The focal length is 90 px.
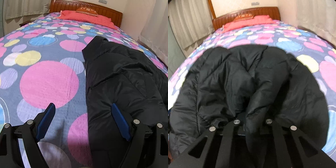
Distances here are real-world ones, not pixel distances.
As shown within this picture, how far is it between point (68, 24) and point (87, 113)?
35.13 inches

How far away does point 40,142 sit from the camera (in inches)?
4.67

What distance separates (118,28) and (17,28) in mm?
2231

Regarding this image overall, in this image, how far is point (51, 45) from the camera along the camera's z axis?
0.350m

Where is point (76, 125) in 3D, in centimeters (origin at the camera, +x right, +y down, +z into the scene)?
(-1.5, 8.3, 16.1)

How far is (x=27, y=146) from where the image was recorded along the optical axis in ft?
0.129

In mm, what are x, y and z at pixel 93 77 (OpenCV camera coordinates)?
(19, -14, 180)

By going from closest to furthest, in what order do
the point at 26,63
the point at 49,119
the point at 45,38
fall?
the point at 49,119 → the point at 26,63 → the point at 45,38

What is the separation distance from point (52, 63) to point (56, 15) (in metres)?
1.468

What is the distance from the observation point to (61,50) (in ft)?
1.106

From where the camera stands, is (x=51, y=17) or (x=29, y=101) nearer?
(x=29, y=101)

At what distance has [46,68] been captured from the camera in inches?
9.66

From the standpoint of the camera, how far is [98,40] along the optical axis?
0.773ft

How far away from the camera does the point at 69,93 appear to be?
0.210 metres

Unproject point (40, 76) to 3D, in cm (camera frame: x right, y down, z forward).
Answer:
(-11.9, -2.0, 21.9)

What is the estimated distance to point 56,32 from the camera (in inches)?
19.40

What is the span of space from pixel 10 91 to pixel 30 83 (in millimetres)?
60

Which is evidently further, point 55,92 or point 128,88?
point 55,92

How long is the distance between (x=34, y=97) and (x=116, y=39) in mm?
745

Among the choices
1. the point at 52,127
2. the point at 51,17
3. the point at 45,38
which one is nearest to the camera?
the point at 52,127

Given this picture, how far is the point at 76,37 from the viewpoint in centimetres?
47.5

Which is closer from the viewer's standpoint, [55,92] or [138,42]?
[55,92]

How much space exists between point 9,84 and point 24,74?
0.188 ft
